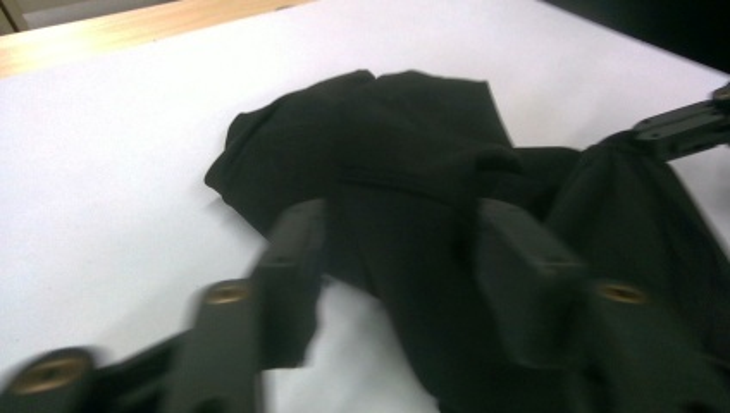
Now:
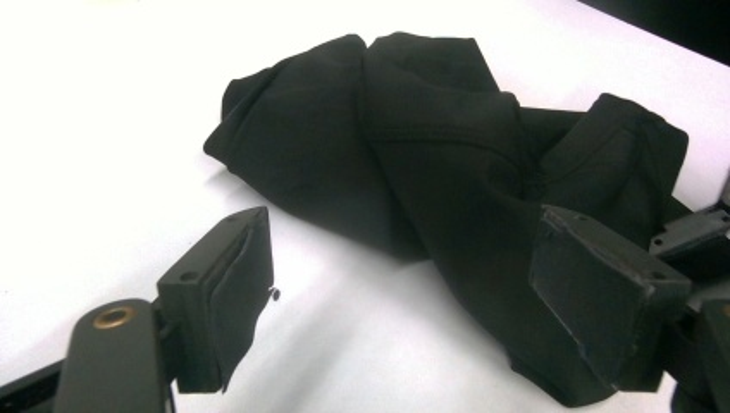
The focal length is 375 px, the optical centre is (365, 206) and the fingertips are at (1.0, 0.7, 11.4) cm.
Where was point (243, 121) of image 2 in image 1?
[240, 153]
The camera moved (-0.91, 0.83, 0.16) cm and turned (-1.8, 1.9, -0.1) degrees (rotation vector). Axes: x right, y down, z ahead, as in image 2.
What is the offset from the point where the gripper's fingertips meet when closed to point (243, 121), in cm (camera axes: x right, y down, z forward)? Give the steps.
Same point in image 1: (240, 153)
Lens distortion: small
With the camera's turn undone = (240, 153) rotated by (1.8, -1.9, 0.1) degrees = (225, 140)
Disparity in y = 140 - 121 = 19 px
Pixels from centre = 140 - 206 = -66 px
Depth = (focal length * move down - pixels from centre * move ahead) / disparity = (375 * 0.83 - (-66) * 0.16) / 19 = (311.25 - (-10.56)) / 19 = 321.81 / 19 = 16.9 cm
Right of the camera = (x - centre x) * depth / focal length = (243 - 365) * 16.9 / 375 = -5.5 cm
Down from the camera = (y - centre y) * depth / focal length = (121 - 206) * 16.9 / 375 = -3.8 cm
From the fingertips = (right, down, depth) - fingertips = (-5.5, -3.8, 16.9) - (1.0, 0.7, 11.4) = (-6.5, -4.5, 5.5) cm
Is that point where the fingertips would close? no
